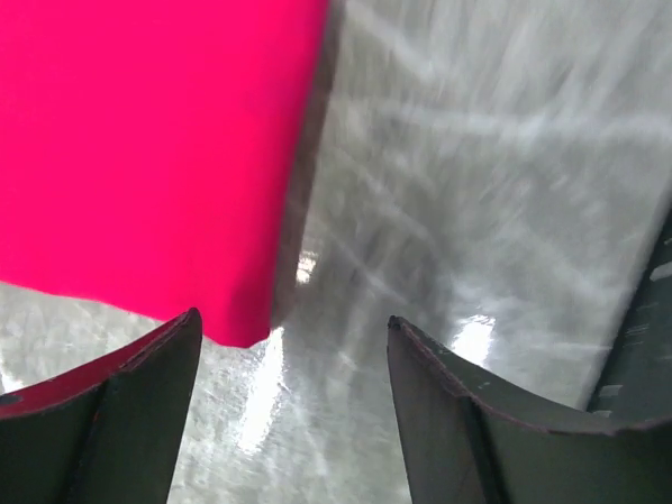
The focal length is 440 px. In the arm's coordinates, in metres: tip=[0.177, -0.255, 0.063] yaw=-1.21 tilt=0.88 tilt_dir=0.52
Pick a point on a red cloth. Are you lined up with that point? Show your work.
Red cloth: pixel (126, 129)
Spot straight below the gripper: (320, 309)
Error right in the picture ≈ -0.091 m
Error up in the picture ≈ 0.084 m
Picture right, in the arm's axes = (cos(yaw), sin(yaw)) = (cos(-1.21), sin(-1.21)) = (0.353, -0.936)
Picture up, in the arm's axes = (-sin(yaw), cos(yaw)) = (0.936, 0.353)
Move = error right × picture right + error up × picture up = -0.091 × (0.353, -0.936) + 0.084 × (0.936, 0.353) = (0.047, 0.115) m
Goal = tip + move = (0.177, -0.255) + (0.047, 0.115) = (0.224, -0.140) m
Distance to move = √(0.047² + 0.115²) = 0.124 m
Lined up (within 0.02 m)? 0.124 ≥ 0.02, so no
